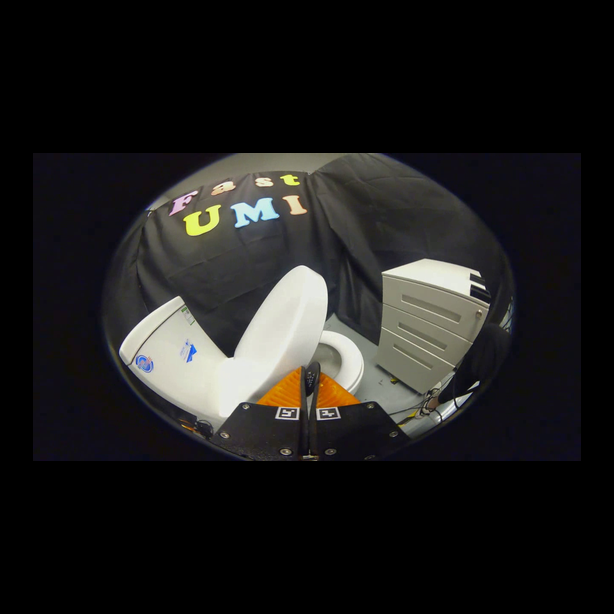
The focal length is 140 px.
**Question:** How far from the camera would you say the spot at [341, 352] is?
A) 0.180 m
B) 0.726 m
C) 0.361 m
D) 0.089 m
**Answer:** C)

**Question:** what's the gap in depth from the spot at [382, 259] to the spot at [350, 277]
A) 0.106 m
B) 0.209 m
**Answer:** B)

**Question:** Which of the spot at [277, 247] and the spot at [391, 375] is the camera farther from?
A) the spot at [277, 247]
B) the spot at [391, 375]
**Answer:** A)

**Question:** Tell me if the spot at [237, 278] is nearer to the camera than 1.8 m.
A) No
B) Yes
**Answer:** B)

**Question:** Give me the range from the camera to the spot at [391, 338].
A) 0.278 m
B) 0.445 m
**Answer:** B)

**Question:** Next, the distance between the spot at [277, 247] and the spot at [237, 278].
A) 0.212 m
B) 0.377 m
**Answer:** B)

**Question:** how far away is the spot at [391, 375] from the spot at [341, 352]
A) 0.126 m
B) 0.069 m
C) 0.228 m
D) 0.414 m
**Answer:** D)

